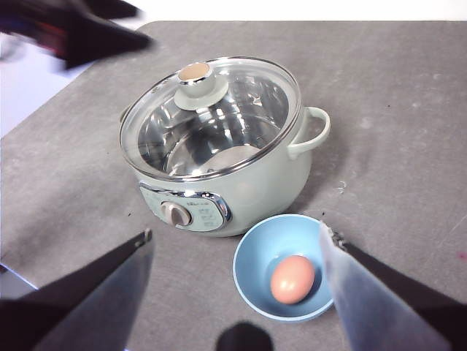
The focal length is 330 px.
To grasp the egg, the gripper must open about 4.2 cm.
